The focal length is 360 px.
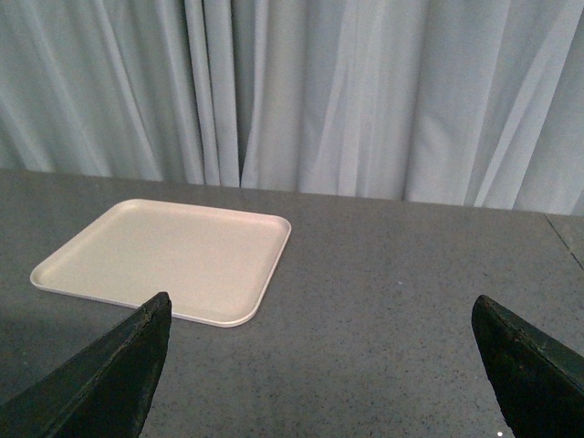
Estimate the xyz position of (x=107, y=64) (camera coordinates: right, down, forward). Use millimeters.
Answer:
(-312, -269, 608)

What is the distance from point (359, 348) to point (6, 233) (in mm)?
560

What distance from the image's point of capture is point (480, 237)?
54.5cm

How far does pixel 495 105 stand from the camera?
500mm

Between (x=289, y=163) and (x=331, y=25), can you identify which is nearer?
(x=331, y=25)

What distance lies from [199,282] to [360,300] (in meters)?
0.204

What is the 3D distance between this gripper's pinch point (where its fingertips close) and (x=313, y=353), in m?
0.296

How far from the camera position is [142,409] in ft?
0.278

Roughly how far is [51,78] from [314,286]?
58.6cm

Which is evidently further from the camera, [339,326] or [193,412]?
[339,326]

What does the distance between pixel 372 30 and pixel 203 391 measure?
0.484 m

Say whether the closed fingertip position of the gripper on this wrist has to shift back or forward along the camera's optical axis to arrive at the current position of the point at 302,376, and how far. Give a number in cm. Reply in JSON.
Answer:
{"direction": "forward", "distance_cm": 25.1}

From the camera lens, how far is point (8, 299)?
1.444ft

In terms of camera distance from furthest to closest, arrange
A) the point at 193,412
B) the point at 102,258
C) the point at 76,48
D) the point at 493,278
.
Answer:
the point at 76,48 > the point at 102,258 > the point at 493,278 > the point at 193,412

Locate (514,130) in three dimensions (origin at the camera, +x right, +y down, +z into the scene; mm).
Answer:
(314, -131, 509)

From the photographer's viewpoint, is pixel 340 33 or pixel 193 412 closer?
pixel 193 412

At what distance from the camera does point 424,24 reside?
0.490m

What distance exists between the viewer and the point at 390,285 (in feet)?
1.508

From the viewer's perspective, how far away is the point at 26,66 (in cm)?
65.5

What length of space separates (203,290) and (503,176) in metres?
0.479

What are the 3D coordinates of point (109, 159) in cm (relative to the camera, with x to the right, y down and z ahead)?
(-37.3, -13.1, 73.5)

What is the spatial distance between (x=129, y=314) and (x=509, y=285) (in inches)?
18.40

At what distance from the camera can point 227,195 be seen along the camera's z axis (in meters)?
0.667

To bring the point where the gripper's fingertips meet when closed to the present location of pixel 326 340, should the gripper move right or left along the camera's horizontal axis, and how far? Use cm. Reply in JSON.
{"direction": "right", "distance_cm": 2.8}

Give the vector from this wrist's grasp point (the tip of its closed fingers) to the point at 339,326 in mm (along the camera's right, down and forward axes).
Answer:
(45, 92, 304)

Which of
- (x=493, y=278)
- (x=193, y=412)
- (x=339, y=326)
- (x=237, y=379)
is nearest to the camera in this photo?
(x=193, y=412)

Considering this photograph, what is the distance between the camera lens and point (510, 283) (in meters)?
0.460
